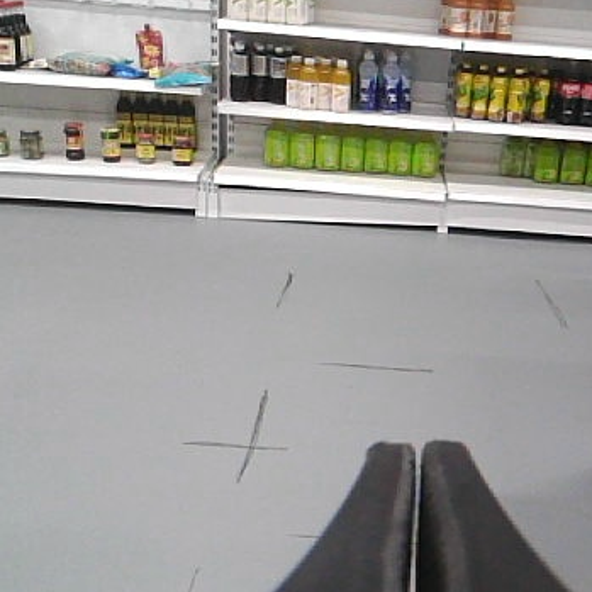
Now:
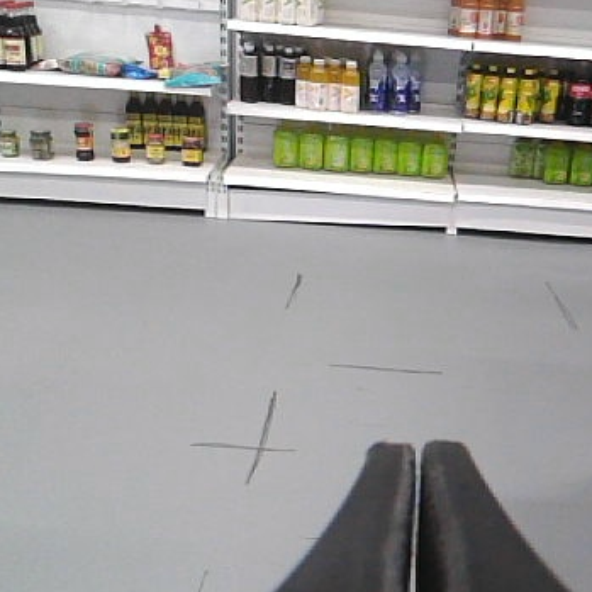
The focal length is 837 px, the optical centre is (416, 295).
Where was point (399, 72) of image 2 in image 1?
[390, 71]
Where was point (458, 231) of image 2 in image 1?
[449, 230]
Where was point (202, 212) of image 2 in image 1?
[193, 212]
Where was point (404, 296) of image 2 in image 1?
[395, 294]
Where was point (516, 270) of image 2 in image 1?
[507, 269]
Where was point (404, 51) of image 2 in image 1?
[395, 50]
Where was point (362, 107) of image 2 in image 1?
[352, 107]
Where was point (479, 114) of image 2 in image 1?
[469, 113]
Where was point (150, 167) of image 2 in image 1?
[140, 166]
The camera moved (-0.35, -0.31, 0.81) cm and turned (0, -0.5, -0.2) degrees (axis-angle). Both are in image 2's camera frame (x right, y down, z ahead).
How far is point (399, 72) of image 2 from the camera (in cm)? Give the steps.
Match in image 1: (390, 71)
Lens distortion: small
With the camera's turn undone = (390, 71) rotated by (0, 0.5, 0.2) degrees = (398, 71)
Shift in x = 398 - 399 = -1 px, too small to triangulate
Depth ≈ 325.6 cm
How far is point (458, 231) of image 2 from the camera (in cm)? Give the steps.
Match in image 1: (449, 230)
Lens distortion: small
With the camera's turn undone = (449, 230) rotated by (0, 0.5, 0.2) degrees = (457, 230)
Shift in x = 457 - 458 = -1 px, too small to triangulate
Depth ≈ 337.6 cm
